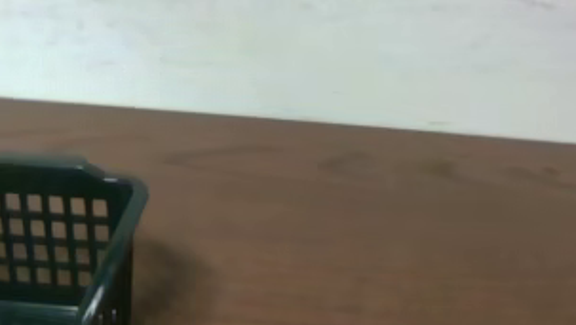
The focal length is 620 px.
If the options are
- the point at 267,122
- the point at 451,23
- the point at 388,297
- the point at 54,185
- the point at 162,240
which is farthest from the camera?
the point at 267,122

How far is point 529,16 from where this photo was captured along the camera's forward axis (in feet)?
1.797

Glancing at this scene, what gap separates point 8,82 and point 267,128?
10.32 inches

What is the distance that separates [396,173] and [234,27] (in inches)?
7.64

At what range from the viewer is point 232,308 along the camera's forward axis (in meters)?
0.360

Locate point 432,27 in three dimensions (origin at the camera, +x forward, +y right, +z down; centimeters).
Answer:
(55.6, 12.4, -11.5)

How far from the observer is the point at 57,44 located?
587mm

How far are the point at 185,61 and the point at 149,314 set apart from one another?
0.975 ft

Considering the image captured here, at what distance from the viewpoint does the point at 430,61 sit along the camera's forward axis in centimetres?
57.0

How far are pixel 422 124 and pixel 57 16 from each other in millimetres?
355

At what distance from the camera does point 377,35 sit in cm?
56.1

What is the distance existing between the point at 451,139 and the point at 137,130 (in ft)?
0.969

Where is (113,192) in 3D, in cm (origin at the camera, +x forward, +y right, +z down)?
(31.4, -9.0, 1.6)

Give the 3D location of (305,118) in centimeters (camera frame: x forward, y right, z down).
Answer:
(60.2, 1.6, -4.1)

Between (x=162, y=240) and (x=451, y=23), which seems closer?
(x=162, y=240)

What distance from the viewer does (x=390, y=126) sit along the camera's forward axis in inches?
23.74

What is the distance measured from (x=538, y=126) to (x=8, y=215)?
0.473 meters

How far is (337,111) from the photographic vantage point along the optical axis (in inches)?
23.49

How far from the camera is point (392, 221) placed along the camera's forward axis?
0.459 metres

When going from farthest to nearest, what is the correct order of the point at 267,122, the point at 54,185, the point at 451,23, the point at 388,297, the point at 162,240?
the point at 267,122 > the point at 451,23 > the point at 162,240 > the point at 388,297 > the point at 54,185

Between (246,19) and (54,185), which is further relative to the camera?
(246,19)

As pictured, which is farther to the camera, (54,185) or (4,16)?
(4,16)

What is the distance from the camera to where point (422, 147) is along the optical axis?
1.902 feet
